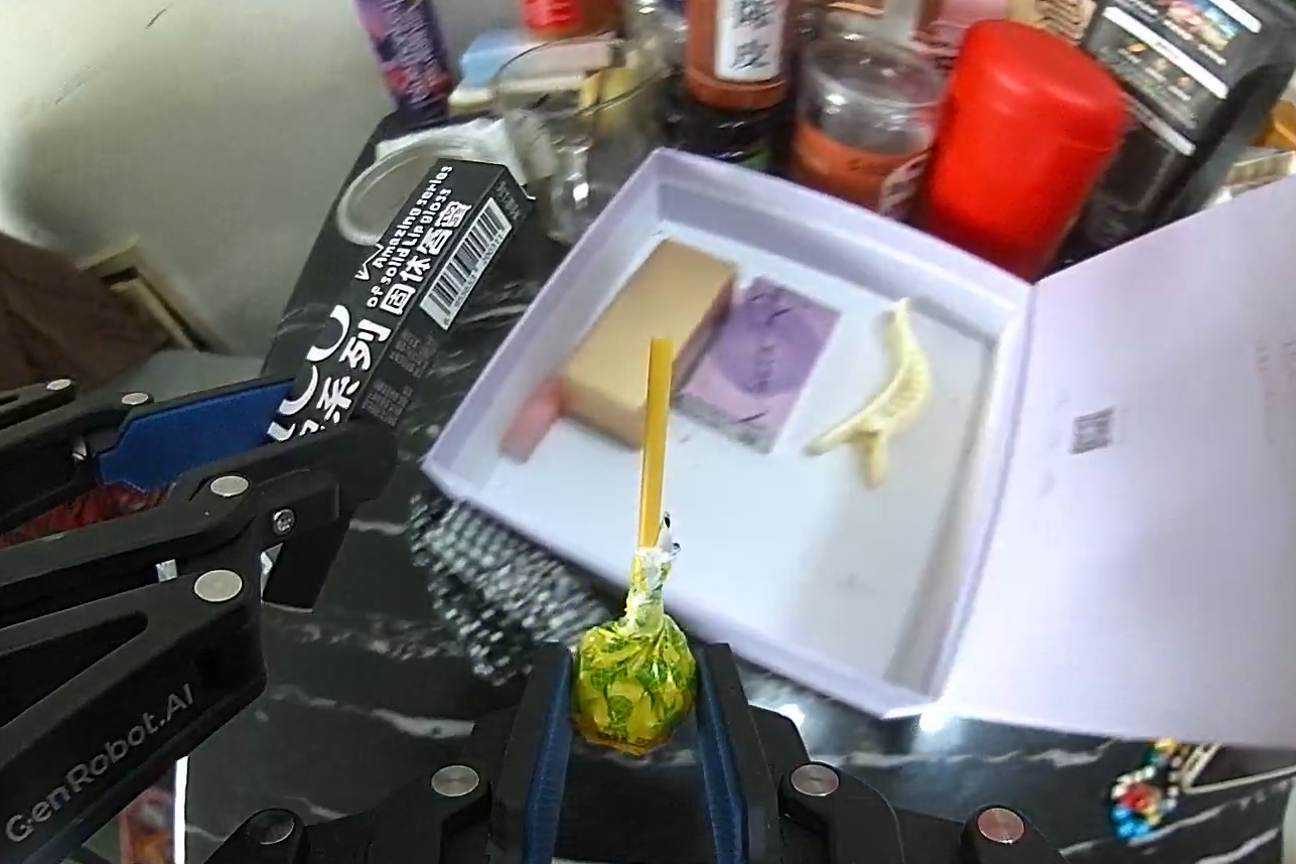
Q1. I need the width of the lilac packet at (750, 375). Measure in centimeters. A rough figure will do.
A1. I'd put it at 5 cm.

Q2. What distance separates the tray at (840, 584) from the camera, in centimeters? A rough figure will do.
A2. 27 cm.

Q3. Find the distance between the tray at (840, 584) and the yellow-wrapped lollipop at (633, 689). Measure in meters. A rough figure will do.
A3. roughly 0.19 m

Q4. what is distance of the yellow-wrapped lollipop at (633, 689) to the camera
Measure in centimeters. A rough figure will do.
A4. Estimated at 11 cm.

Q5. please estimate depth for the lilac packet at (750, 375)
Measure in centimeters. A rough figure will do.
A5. Around 29 cm.

